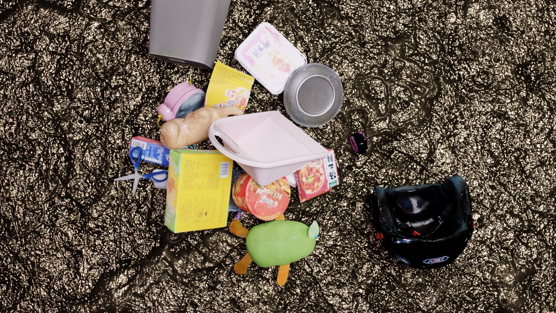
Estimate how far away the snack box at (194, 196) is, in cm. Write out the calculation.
Opposite edges: (196, 149), (196, 230)
Actual size ≈ 21.6 cm
Apparent size = 230 - 149 = 81 px
Focal length ≈ 400 px
Distance = focal length × actual size / apparent size = 400 × 21.6 / 81 = 106.7 cm
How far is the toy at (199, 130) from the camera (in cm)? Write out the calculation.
Opposite edges: (160, 141), (241, 109)
Actual size ≈ 23.1 cm
Apparent size = √((241 - 160)² + (141 - 109)²) = 87 px
Distance = focal length × actual size / apparent size = 400 × 23.1 / 87 = 106.2 cm
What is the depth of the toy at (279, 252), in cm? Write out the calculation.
Opposite edges: (228, 228), (319, 229)
Actual size ≈ 25.1 cm
Apparent size = √((319 - 228)² + (229 - 228)²) = 91 px
Distance = focal length × actual size / apparent size = 400 × 25.1 / 91 = 110.3 cm
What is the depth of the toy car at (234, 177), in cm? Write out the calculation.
Opposite edges: (236, 169), (234, 212)
Actual size ≈ 12.1 cm
Apparent size = √((236 - 234)² + (212 - 169)²) = 43 px
Distance = focal length × actual size / apparent size = 400 × 12.1 / 43 = 112.6 cm
